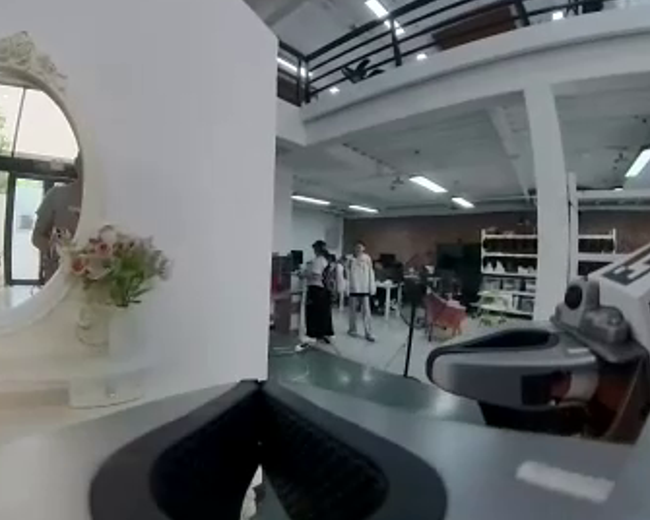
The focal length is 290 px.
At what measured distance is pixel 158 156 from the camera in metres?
0.688

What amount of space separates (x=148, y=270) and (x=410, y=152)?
4.186 m

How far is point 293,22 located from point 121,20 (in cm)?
512.8

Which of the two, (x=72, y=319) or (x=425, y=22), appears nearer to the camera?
(x=72, y=319)

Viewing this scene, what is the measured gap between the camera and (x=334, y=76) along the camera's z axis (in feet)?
11.412

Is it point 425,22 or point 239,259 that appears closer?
point 239,259

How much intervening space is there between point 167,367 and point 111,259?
42.0cm

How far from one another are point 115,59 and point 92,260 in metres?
0.565

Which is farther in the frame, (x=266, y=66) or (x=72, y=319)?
(x=266, y=66)

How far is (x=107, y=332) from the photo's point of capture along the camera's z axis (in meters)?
0.574

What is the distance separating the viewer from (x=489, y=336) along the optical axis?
0.656 ft

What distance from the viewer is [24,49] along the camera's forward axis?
33.8 centimetres

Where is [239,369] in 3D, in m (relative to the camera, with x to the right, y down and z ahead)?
(-0.292, 0.398, 0.981)

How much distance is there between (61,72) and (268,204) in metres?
0.784

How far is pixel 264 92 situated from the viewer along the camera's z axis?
1022 mm

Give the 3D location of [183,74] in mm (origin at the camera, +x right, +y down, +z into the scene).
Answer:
(-411, -575, 724)

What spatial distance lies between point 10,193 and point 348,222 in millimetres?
4934

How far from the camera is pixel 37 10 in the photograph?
353 mm

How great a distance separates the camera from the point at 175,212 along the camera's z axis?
2.459ft

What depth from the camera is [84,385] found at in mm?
454

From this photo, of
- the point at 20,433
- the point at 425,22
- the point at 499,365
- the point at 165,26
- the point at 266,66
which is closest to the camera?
the point at 499,365

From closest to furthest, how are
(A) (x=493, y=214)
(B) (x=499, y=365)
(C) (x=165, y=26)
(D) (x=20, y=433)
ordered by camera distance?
(B) (x=499, y=365)
(D) (x=20, y=433)
(C) (x=165, y=26)
(A) (x=493, y=214)

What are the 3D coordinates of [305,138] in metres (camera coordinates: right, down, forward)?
(-0.203, -1.507, 3.470)
